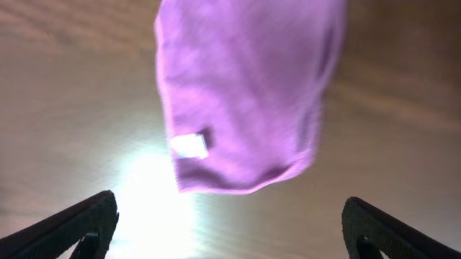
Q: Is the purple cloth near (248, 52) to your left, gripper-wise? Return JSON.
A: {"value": false}
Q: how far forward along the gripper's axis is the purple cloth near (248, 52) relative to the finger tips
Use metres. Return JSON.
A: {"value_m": 0.153}
